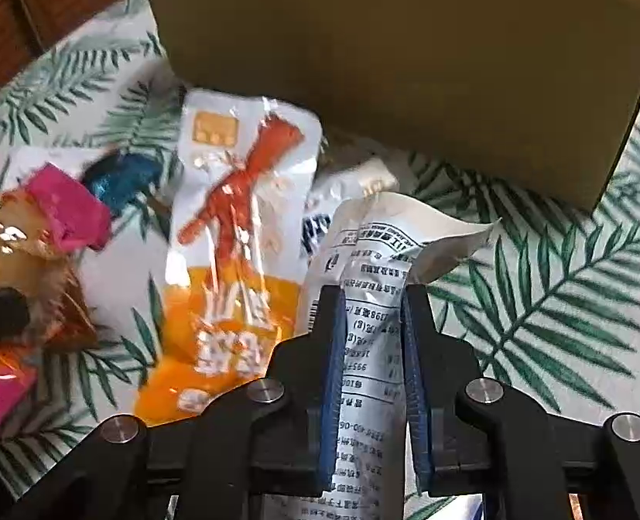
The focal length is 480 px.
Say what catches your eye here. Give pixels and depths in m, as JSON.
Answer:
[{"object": "white printed sachet", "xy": [374, 272], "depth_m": 0.125}, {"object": "brown cardboard box", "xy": [405, 48], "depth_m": 0.203}]

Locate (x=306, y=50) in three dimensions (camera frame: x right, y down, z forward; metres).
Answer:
(-0.009, -0.111, 0.238)

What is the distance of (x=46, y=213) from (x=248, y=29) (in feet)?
0.519

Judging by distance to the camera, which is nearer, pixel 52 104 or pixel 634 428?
pixel 634 428

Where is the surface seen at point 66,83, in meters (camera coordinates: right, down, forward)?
(-0.232, -0.146, 0.363)

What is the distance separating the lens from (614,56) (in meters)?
0.147

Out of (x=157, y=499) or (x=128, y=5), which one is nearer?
(x=157, y=499)

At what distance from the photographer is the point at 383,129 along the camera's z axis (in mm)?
260

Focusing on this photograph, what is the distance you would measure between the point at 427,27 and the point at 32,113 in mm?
337

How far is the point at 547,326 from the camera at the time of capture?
0.641 feet

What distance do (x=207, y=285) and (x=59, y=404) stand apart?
0.103 m

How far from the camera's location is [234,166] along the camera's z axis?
0.716ft

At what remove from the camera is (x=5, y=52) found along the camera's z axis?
682 mm

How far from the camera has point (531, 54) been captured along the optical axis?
169 mm

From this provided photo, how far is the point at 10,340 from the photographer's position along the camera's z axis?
0.475 ft

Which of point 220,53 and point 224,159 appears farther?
point 220,53

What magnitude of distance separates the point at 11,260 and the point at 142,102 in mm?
214

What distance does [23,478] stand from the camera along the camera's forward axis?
0.591ft
